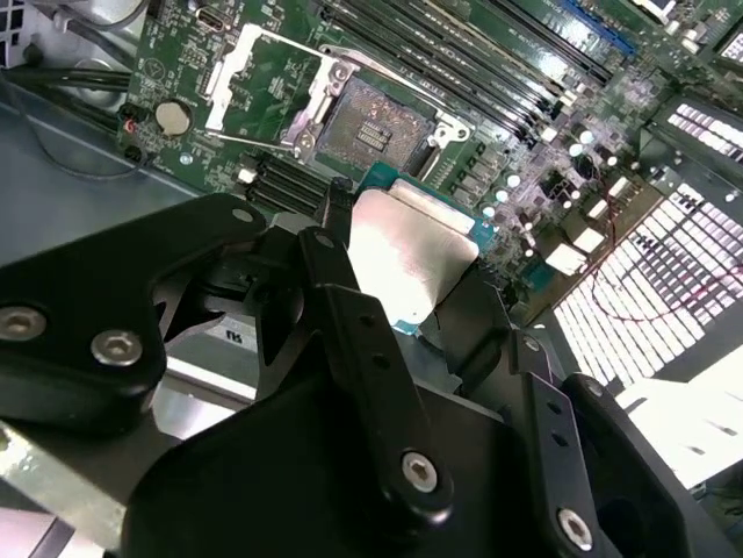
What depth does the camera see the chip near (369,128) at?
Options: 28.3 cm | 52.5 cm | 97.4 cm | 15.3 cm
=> 28.3 cm
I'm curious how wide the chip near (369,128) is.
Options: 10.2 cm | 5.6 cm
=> 5.6 cm
